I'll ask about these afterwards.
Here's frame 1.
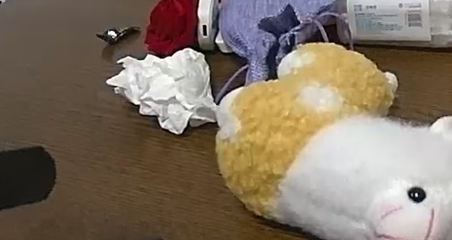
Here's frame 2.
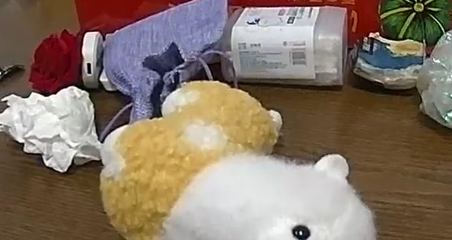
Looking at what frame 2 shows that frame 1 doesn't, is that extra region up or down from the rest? up
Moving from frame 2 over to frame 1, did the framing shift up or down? down
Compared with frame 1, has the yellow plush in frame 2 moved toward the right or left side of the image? left
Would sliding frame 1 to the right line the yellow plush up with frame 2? no
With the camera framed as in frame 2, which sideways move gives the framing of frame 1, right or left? left
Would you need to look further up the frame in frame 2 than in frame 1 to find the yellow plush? no
